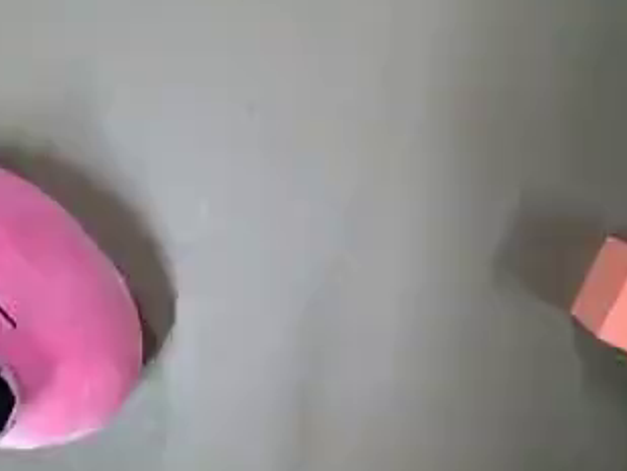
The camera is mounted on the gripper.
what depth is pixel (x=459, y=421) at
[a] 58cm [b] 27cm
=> a
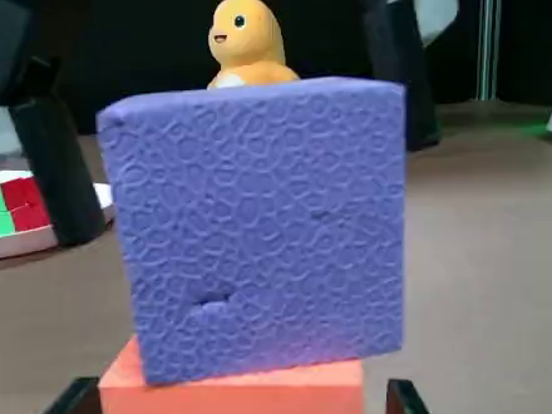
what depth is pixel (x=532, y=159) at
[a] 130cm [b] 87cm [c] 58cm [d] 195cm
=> c
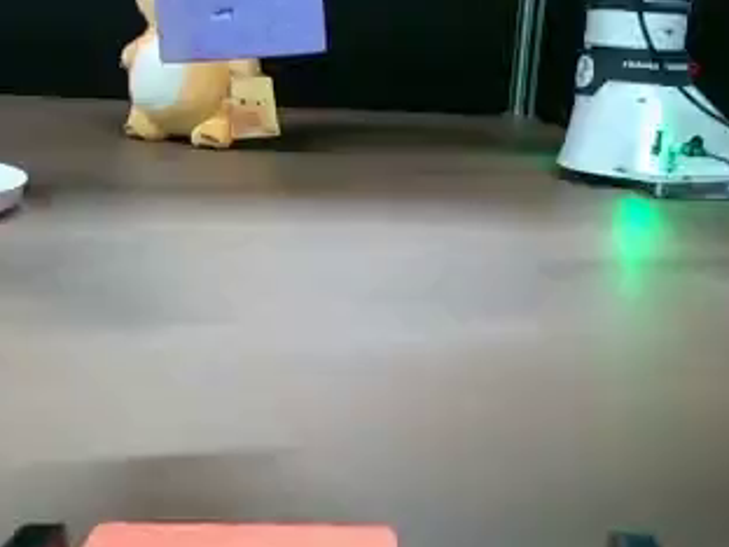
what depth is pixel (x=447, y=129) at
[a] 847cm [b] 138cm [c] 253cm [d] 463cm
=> b
